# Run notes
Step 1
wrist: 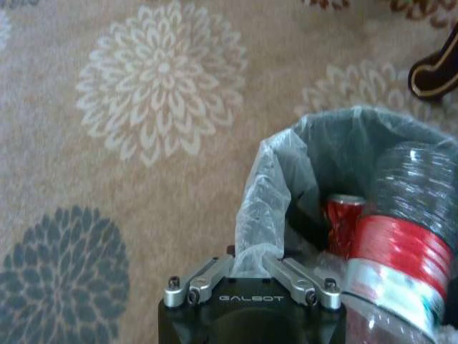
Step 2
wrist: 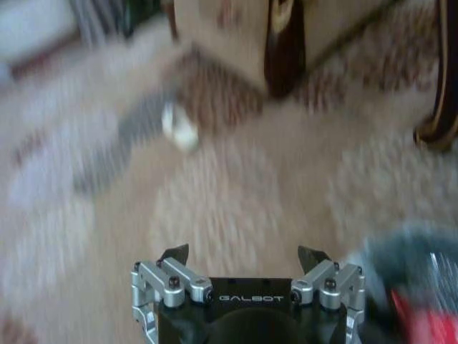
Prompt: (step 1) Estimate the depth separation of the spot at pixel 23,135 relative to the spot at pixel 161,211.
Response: about 0.077 meters

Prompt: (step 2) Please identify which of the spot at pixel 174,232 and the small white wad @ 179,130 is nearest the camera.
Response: the spot at pixel 174,232

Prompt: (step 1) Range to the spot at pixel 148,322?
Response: about 0.408 meters

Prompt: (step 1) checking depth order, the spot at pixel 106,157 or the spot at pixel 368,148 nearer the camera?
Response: the spot at pixel 368,148

